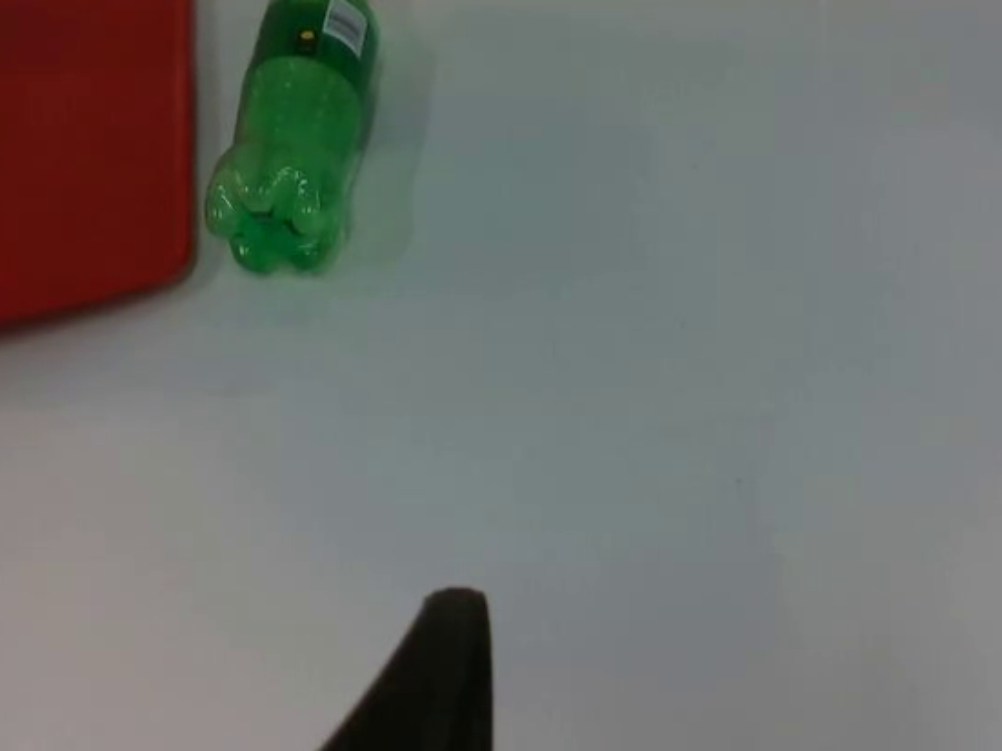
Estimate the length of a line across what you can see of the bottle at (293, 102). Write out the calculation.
True size ≈ 6.1 cm
Edge pixels: (242, 89), (367, 121)
Size in pixels = √((367 - 242)² + (121 - 89)²) = 129 px
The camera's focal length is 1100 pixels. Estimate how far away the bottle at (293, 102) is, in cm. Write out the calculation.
Distance from the camera = focal length · true size / size in pixels = 1100 · 6.1 / 129 = 52.0 cm
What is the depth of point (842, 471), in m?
0.451
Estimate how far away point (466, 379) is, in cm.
48.3
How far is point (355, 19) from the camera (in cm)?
57.4
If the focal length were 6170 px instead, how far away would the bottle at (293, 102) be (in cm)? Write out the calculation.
Distance from the camera = focal length · true size / size in pixels = 6170 · 6.1 / 129 = 291.8 cm
